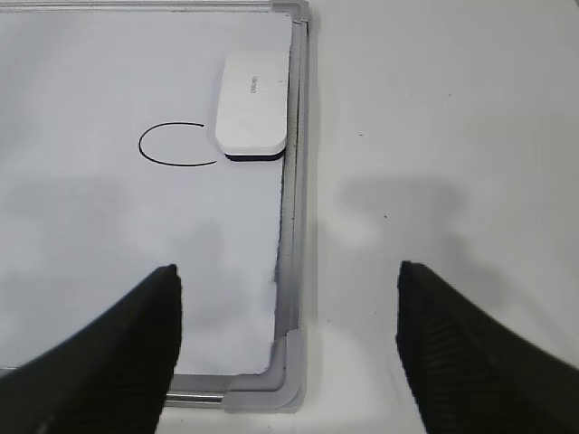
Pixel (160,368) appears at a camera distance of 101 mm.
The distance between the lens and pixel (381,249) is 350 mm.
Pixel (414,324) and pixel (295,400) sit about 205 mm from each other.
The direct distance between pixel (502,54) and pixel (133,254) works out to 418 mm.
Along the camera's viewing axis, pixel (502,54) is 474 mm out.
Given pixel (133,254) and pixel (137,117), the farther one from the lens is pixel (137,117).
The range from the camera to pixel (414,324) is 106 mm.
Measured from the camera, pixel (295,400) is 284 mm away.
